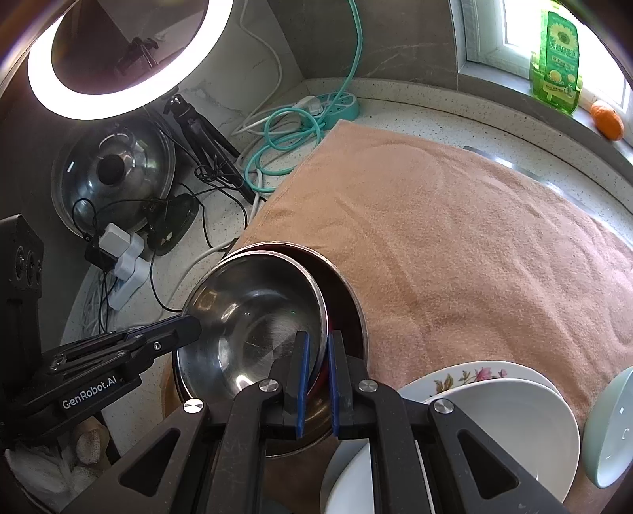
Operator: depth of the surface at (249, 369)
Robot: 0.164 m
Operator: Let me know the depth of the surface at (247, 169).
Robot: 0.356 m
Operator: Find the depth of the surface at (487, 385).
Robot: 0.102 m
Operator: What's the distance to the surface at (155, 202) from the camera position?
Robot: 0.410 m
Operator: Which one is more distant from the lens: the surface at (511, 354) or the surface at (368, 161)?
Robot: the surface at (368, 161)
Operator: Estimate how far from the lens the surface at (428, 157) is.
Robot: 0.249 m
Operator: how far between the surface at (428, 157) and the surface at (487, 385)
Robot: 0.254 m
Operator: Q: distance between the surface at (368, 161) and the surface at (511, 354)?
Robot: 0.257 m
